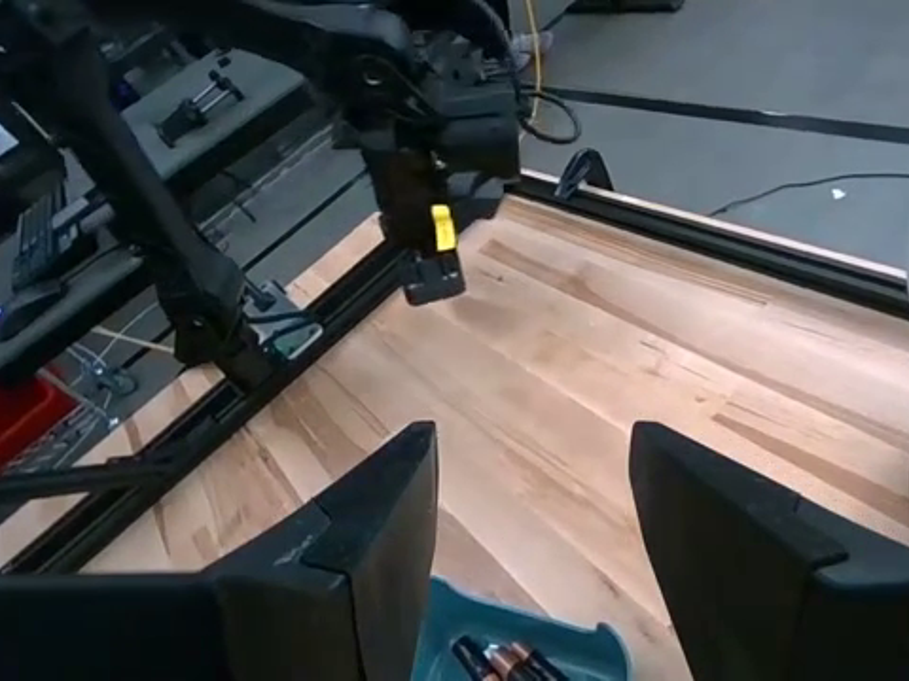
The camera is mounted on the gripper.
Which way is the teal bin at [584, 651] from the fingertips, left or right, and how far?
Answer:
1.8 inches right or so.
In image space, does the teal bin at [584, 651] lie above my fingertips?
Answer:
No.
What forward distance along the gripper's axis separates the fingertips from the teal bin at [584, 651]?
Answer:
7.0 inches ahead.
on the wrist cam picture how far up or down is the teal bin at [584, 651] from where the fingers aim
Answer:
I'd say 9.6 inches down.
